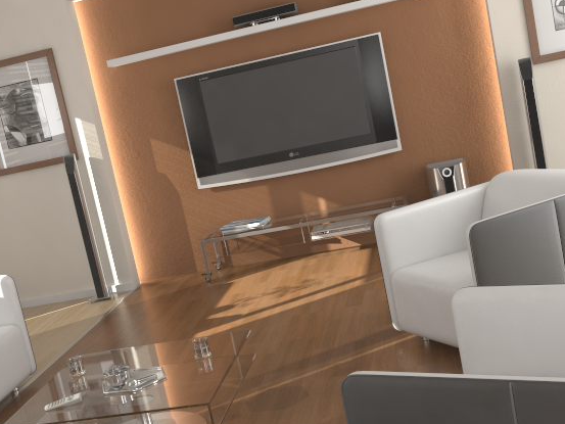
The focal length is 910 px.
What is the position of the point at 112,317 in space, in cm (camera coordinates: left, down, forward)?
(121, 75, 638)

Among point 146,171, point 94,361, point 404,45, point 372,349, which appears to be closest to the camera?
point 94,361

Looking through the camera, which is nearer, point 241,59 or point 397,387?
point 397,387

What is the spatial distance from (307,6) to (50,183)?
2425 mm

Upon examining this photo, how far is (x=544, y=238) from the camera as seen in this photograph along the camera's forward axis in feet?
13.3

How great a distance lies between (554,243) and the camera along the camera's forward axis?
4065mm

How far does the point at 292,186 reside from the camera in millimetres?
7110

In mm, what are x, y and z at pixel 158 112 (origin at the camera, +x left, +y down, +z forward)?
(981, -786, 7152)

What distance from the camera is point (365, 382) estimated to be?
234 cm

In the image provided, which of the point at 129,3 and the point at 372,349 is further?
the point at 129,3

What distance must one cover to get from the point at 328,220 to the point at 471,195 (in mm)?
2047

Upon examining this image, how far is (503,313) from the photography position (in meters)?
2.86

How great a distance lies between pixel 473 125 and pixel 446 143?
23 cm

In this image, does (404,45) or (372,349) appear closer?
(372,349)

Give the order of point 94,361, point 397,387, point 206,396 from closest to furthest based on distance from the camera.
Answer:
point 397,387 → point 206,396 → point 94,361

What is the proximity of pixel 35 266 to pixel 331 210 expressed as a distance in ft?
8.07

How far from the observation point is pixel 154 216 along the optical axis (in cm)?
731

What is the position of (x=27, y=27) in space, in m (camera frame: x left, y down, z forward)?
(1.98, -1.43, 6.91)

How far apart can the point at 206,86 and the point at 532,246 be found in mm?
3563

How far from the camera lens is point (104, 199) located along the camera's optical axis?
279 inches

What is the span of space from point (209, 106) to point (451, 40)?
1.84 m

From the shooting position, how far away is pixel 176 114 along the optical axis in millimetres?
7133

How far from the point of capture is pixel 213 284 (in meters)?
6.78
